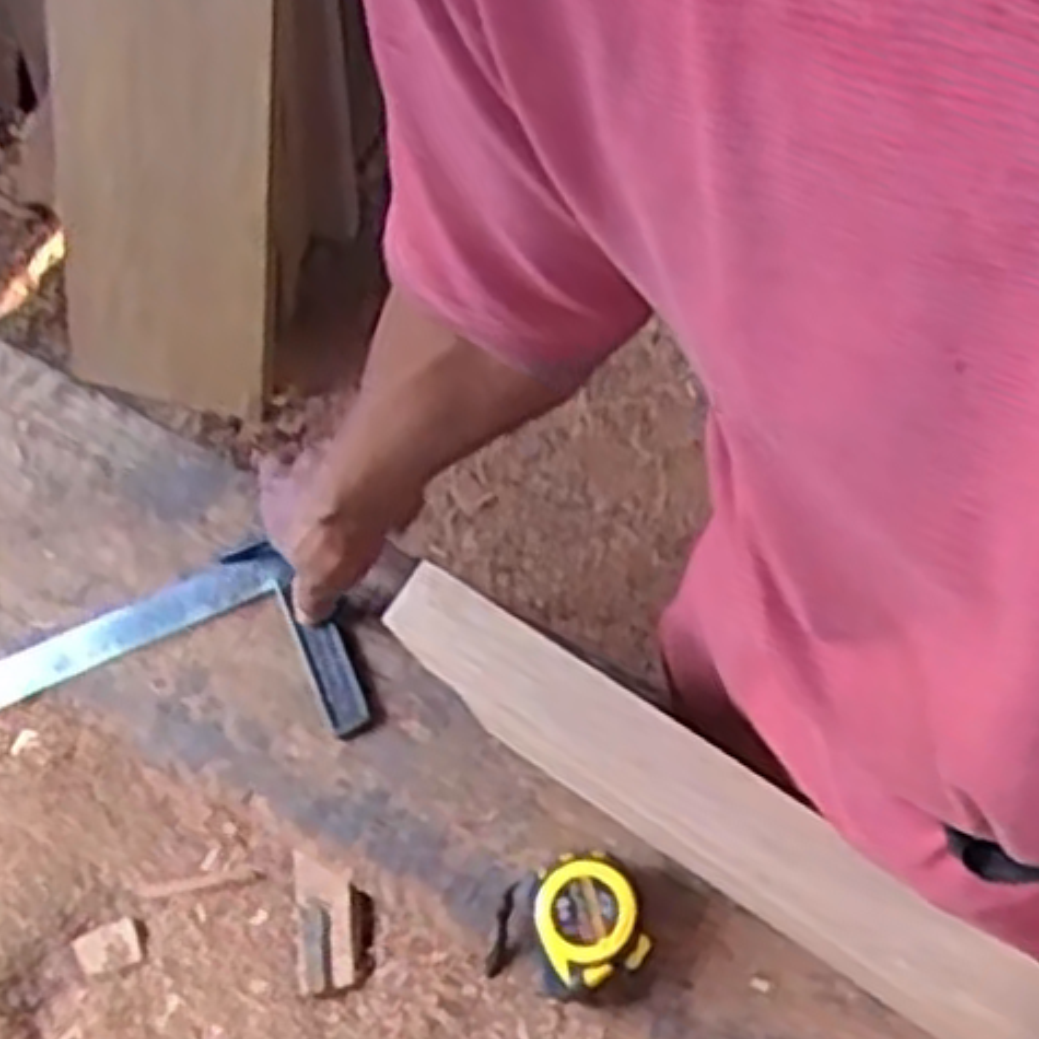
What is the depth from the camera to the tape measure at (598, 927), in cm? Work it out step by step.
Opposite edges: (589, 854), (589, 999)
True size parallel to the image plane ≈ 7.9 cm
Size in pixels = 999 - 854 = 145 px
Focal length ≈ 1420 px
Depth = focal length · true size / size in pixels = 1420 · 7.9 / 145 = 77.4 cm
